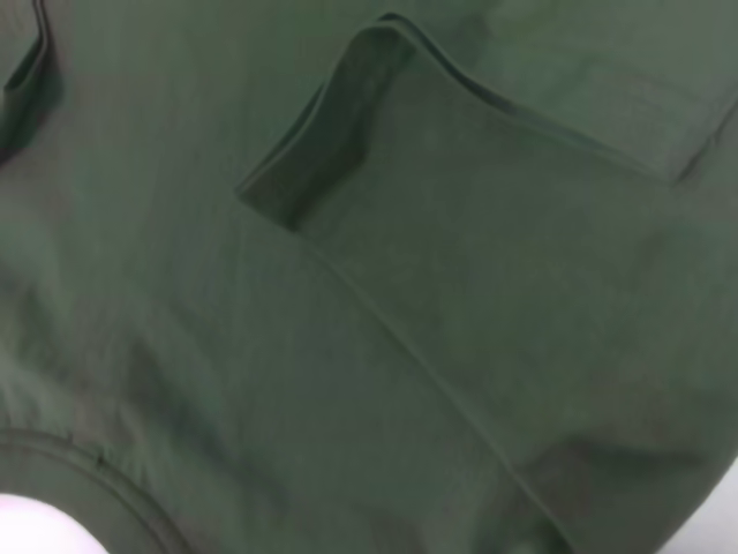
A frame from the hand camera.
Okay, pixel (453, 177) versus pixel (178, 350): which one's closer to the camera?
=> Pixel (453, 177) is closer to the camera.
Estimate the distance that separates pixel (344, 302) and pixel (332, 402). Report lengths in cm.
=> ~3.4 centimeters
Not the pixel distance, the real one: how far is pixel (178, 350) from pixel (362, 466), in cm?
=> About 9.2 centimeters apart.
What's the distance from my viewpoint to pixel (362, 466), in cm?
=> I'd say 22.7 centimeters.
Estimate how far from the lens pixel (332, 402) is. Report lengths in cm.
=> Looks like 23.6 centimeters.
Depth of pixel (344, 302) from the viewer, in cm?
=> The depth is 23.8 centimeters.
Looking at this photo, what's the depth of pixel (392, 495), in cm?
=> Pixel (392, 495) sits about 22.1 centimeters away.
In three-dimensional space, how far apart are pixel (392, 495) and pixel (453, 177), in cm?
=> It's about 10.2 centimeters.
